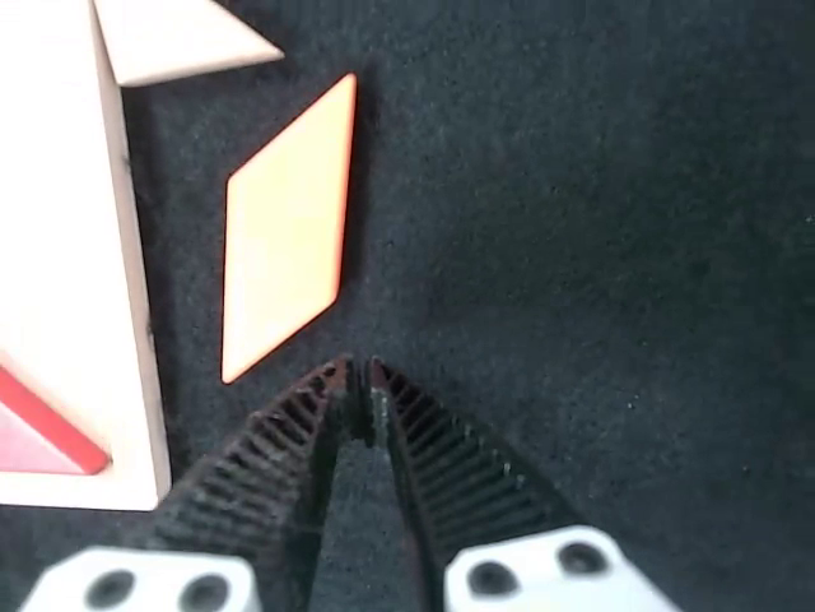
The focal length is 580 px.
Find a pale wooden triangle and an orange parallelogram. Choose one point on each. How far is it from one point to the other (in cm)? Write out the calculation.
Pale wooden triangle: at (180, 38), depth ≈ 12.0 cm
Orange parallelogram: at (287, 230), depth ≈ 12.9 cm
Offset across the image ≈ 4.3 cm
Depth offset = 12.9 - 12.0 = 0.9 cm
Distance = √(offset across the image² + depth offset²) = √(4.3² + 0.9²) = 4.4 cm
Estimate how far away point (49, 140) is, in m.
0.13
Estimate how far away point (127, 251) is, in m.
0.14
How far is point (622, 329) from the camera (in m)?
0.14
